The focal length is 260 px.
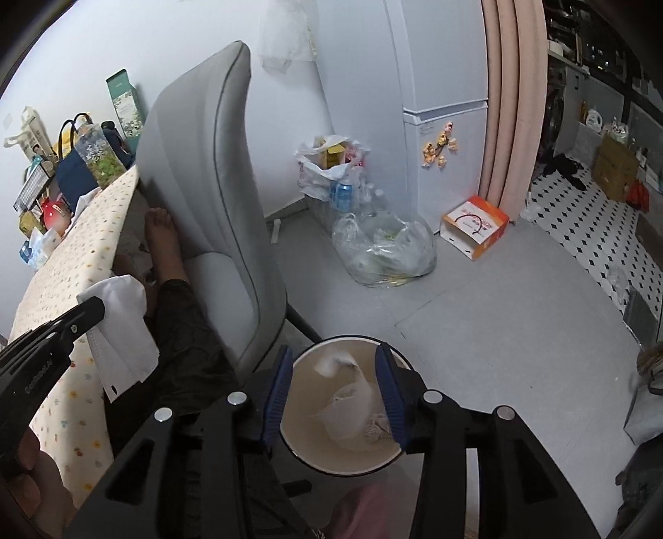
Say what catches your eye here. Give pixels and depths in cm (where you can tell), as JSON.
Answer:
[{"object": "clear trash bag", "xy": [385, 248]}, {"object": "fridge", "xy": [439, 83], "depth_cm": 52.9}, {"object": "orange box", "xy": [475, 226], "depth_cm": 90.8}, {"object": "bin", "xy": [302, 450], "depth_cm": 36.2}, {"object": "grey chair", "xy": [206, 174], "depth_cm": 26.9}]

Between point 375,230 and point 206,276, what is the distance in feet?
1.956

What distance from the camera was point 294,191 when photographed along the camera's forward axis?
122.4 cm

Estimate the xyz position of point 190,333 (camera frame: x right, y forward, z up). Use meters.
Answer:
(-0.240, 0.381, -0.084)

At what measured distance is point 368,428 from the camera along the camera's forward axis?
516mm

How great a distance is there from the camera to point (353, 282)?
1.000m

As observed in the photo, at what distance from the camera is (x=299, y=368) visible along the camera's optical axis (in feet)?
1.433

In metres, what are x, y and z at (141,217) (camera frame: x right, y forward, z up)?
(-0.485, 0.500, 0.172)

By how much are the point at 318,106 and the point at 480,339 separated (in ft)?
3.777

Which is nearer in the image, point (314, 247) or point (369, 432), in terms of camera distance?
point (369, 432)

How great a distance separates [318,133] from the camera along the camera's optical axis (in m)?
1.030

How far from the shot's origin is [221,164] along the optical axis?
0.845ft

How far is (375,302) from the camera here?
3.041ft

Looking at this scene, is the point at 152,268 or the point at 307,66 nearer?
the point at 152,268

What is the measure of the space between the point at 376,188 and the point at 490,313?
26.16 inches

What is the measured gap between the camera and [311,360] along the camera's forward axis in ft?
1.476

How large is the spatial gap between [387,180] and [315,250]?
1.452 feet

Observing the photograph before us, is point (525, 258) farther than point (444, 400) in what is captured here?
Yes
